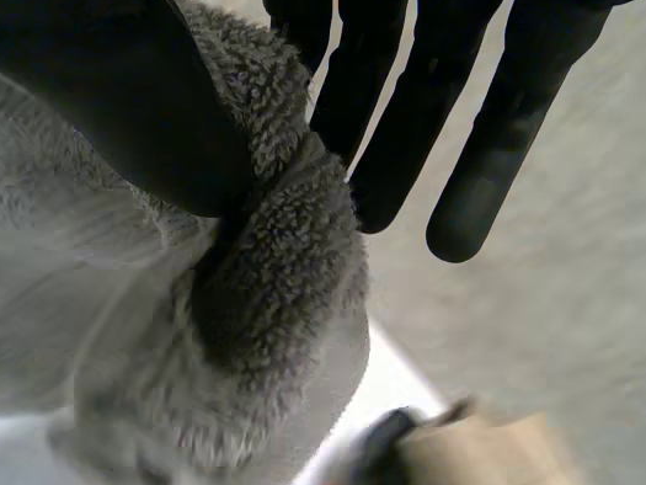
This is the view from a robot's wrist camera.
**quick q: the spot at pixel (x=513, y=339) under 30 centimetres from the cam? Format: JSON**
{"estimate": false}

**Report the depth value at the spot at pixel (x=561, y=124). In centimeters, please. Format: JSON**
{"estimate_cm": 58}

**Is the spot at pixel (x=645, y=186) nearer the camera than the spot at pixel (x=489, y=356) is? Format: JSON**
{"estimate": true}

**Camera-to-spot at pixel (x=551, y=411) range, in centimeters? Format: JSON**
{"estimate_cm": 65}

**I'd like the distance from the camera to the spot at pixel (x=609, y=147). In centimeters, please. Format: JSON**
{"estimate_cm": 57}

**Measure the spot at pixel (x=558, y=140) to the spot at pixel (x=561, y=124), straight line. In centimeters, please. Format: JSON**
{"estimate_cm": 2}

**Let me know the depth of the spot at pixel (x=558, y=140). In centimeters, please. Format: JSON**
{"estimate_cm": 58}

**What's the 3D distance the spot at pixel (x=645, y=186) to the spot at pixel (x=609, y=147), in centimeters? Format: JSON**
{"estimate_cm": 6}

